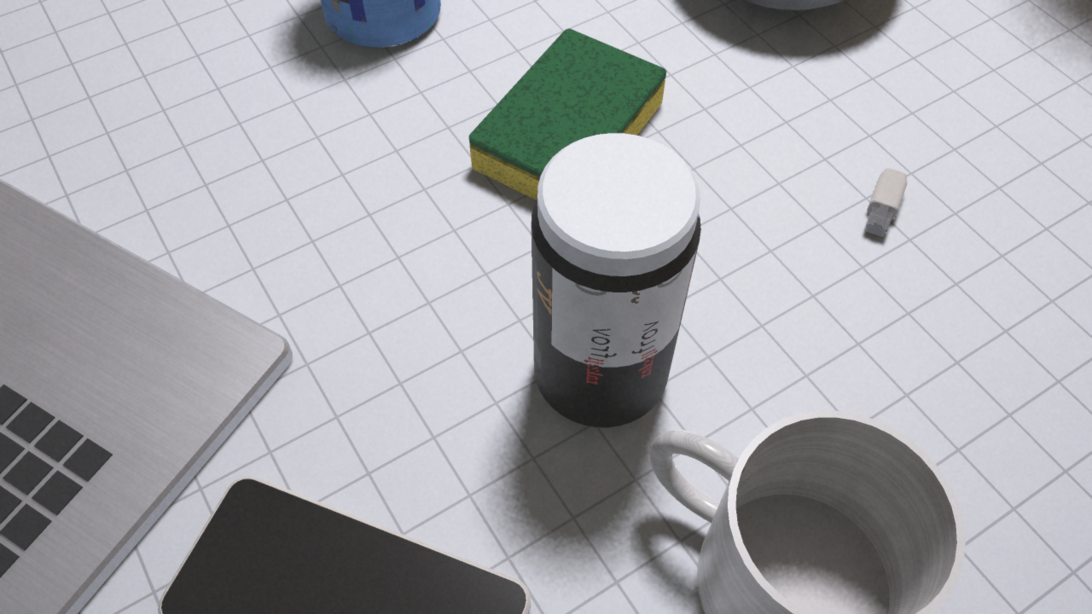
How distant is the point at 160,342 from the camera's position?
47.8 centimetres

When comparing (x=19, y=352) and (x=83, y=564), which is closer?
(x=83, y=564)

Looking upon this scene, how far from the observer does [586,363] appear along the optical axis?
0.410 meters

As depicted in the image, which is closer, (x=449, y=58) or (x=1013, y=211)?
(x=1013, y=211)

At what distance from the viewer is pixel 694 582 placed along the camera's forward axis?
1.391 ft

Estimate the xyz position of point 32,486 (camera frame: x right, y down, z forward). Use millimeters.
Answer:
(-237, 83, 435)

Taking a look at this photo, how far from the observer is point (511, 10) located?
634mm

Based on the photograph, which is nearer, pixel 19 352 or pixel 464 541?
pixel 464 541

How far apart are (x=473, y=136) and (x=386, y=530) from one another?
22.7cm

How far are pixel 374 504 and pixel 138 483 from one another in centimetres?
10.9

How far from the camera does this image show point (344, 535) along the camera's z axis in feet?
1.403

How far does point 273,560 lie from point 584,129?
28.4 cm

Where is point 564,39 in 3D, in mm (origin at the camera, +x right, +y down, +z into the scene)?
(11, -164, 578)

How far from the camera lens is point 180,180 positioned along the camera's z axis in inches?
21.76

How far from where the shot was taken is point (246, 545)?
42.5cm

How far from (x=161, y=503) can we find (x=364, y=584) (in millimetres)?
104

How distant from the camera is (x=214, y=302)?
492mm
